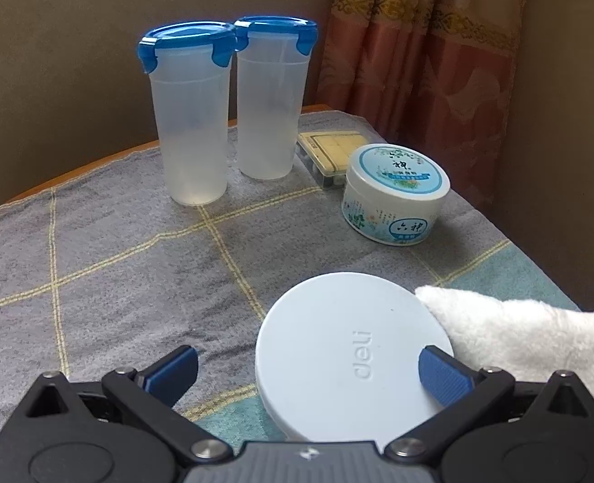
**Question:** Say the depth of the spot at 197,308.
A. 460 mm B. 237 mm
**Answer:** B.

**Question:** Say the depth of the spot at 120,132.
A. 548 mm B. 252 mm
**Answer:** A.

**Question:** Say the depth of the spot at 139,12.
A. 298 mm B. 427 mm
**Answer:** B.

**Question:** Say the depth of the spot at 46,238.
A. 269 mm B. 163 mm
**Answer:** A.

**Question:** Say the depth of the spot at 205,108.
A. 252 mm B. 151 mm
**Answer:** A.

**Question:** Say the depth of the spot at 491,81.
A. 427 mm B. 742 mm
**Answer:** B.

